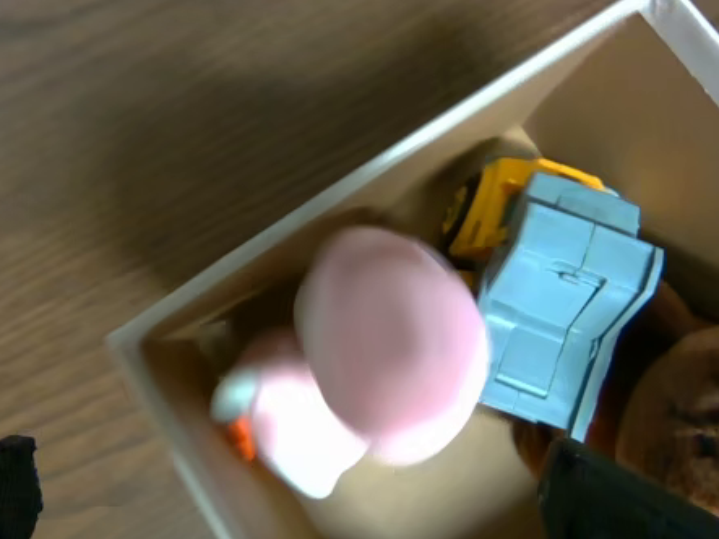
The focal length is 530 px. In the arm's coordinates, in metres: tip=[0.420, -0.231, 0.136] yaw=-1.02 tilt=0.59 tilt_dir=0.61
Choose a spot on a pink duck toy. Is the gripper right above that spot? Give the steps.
Pink duck toy: pixel (348, 392)
Where the gripper would land: (287, 415)
Offset right in the picture: about 0.017 m
Offset up in the picture: about 0.011 m
Picture right, in the arm's axes = (cos(yaw), sin(yaw)) = (cos(-1.02), sin(-1.02)) = (0.523, -0.852)
Picture up, in the arm's axes = (-sin(yaw), cos(yaw)) = (0.852, 0.523)
Move = offset right * picture right + offset up * picture up = 0.017 * (0.523, -0.852) + 0.011 * (0.852, 0.523) = (0.018, -0.009) m
Target = tip + move = (0.420, -0.231) + (0.018, -0.009) = (0.438, -0.240) m
Length of the move = sqrt(0.018^2 + (-0.009)^2) = 0.02012 m
Lined up (within 0.02 m)? 0.02012 >= 0.02, so no
